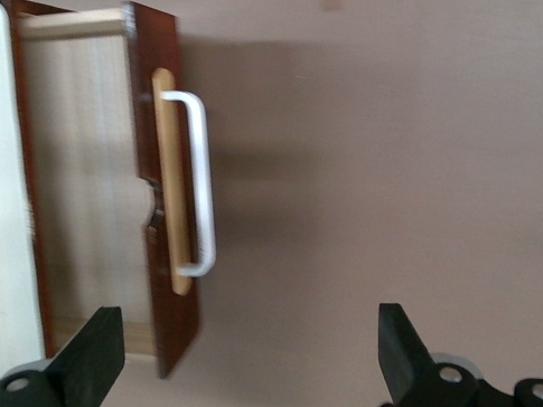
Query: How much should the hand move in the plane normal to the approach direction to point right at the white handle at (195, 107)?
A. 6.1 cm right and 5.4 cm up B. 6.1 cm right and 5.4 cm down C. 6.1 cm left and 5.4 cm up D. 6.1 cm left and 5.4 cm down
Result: C
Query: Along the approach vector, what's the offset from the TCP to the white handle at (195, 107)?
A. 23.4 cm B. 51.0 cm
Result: A
